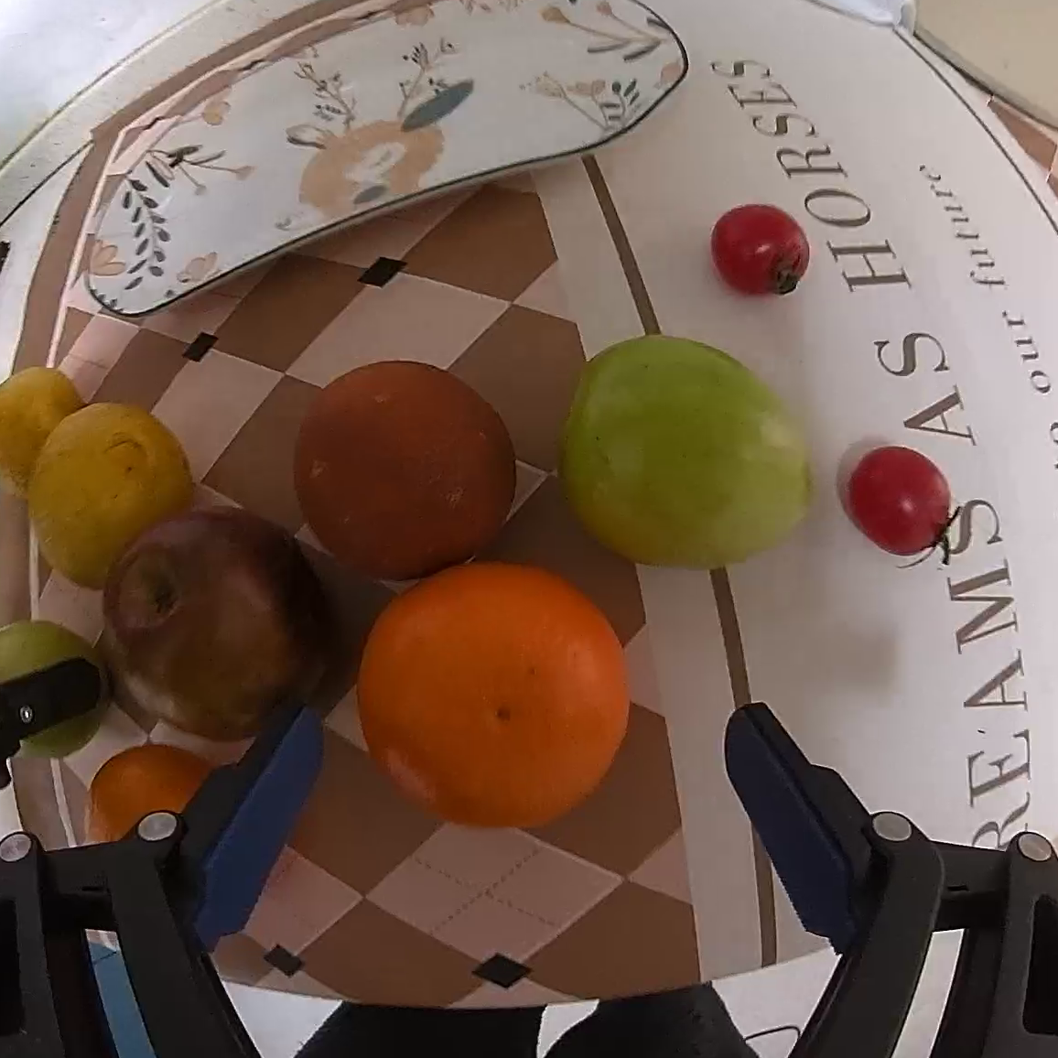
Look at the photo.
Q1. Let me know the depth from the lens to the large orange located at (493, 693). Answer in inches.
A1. Somewhere near 4.4 inches.

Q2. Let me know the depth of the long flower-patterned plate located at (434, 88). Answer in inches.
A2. Somewhere near 7.3 inches.

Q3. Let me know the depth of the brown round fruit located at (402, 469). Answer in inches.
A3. Somewhere near 4.6 inches.

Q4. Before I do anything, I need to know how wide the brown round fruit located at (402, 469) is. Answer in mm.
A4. I'd put it at 52 millimeters.

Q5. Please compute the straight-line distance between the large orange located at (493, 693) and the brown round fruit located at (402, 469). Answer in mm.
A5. About 50 millimeters apart.

